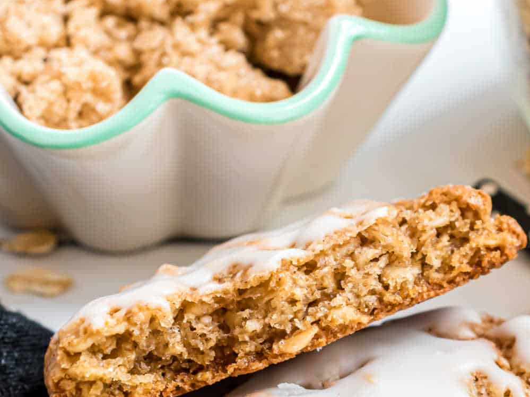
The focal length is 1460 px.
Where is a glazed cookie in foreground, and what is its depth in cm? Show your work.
Pixel: (270, 300)
Edge pixels: (49, 380), (507, 217)
Size in the image = √((507 − 49)² + (380 − 217)²) = 486 px
Physical size ≈ 8.1 cm
Distance from the camera = focal length × physical size ÷ size in the image = 1460 × 8.1 ÷ 486 = 24.3 cm
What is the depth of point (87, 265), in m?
0.296
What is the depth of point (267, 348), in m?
0.243
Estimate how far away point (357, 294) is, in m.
0.246
